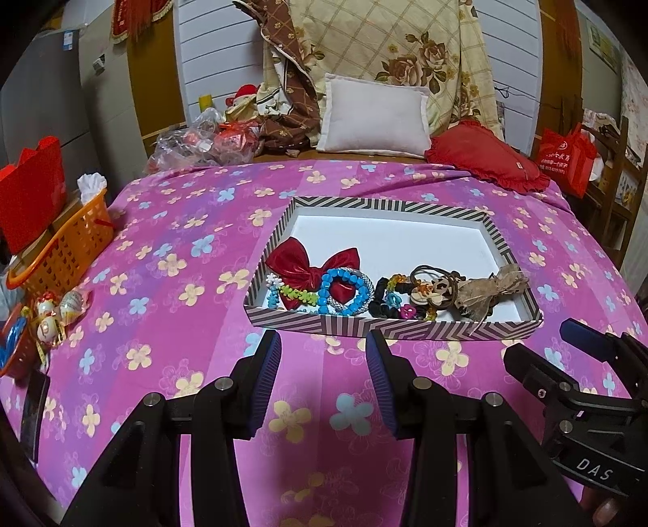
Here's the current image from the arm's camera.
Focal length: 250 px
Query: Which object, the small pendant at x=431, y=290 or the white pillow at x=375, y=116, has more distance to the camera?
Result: the white pillow
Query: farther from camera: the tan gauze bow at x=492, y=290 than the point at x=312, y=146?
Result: no
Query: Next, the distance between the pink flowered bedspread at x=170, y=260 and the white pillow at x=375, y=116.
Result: 0.789 m
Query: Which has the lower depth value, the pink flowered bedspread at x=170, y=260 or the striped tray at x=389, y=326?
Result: the striped tray
